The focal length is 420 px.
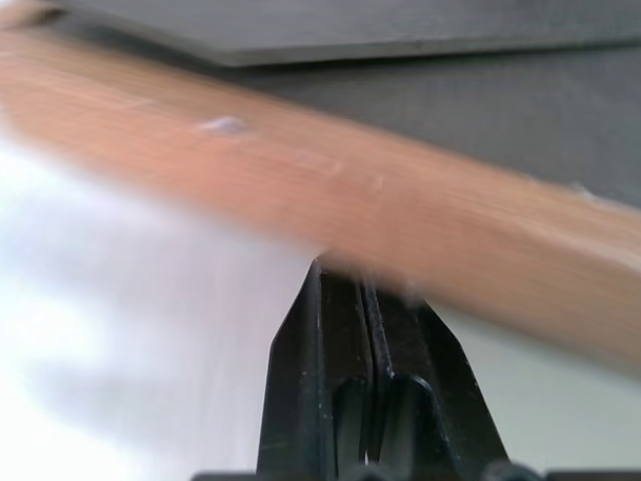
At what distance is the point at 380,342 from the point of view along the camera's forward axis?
0.215 ft

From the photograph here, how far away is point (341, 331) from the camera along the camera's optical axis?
0.066 meters

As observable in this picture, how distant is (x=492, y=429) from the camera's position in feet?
0.196

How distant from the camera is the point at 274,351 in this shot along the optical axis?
6.6cm

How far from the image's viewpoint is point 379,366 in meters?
0.063

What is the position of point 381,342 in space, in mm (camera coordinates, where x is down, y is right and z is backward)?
(16, 10, -66)

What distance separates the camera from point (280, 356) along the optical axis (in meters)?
0.064

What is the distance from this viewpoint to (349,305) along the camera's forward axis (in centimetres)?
6.9

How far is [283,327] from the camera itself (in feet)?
0.225

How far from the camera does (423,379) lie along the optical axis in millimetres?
62
